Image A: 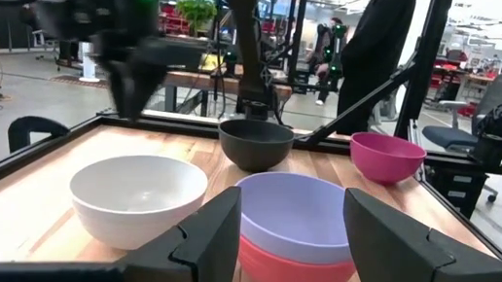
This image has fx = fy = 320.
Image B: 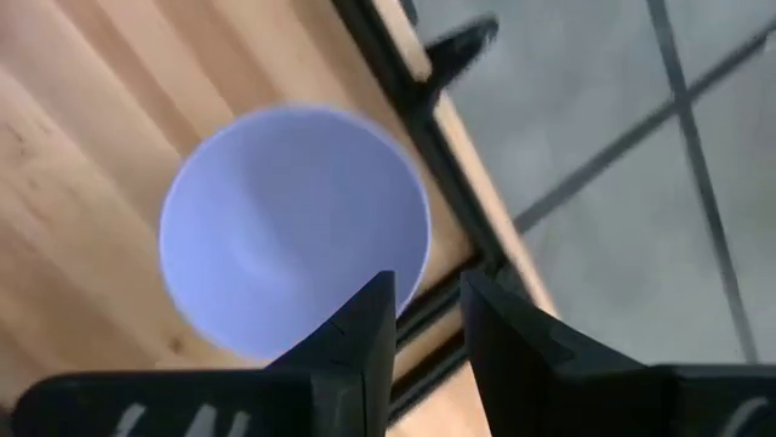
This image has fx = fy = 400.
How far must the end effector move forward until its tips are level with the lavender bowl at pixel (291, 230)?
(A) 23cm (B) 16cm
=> (B)
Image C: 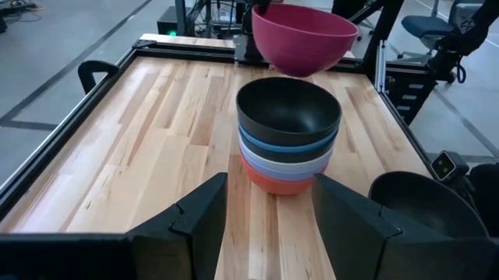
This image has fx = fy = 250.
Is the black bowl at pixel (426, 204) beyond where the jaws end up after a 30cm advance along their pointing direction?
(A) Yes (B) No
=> (B)
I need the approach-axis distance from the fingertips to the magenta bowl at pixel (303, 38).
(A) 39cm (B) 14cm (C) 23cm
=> (C)
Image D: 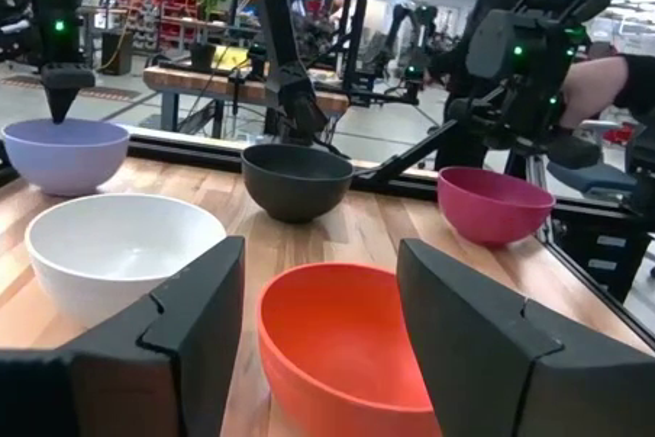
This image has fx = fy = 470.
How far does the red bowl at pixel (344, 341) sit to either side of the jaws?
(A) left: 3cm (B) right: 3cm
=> (B)
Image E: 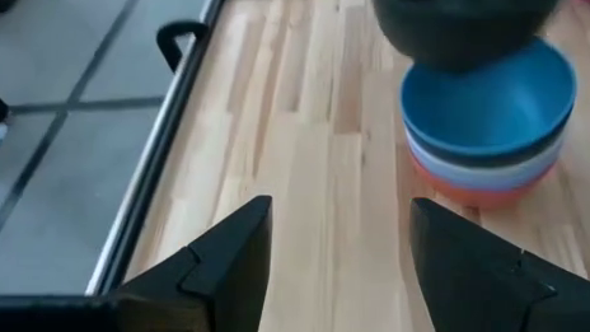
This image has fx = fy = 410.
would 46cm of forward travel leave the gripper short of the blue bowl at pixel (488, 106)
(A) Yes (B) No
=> (B)
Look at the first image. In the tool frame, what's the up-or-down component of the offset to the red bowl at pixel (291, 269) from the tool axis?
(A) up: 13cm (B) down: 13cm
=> (B)
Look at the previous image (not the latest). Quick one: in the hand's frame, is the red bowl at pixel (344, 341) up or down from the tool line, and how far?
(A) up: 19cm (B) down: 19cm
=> (B)
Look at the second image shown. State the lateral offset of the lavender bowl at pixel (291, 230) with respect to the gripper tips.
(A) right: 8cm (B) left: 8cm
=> (B)
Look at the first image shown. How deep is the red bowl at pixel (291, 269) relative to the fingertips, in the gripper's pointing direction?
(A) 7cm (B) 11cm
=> (B)
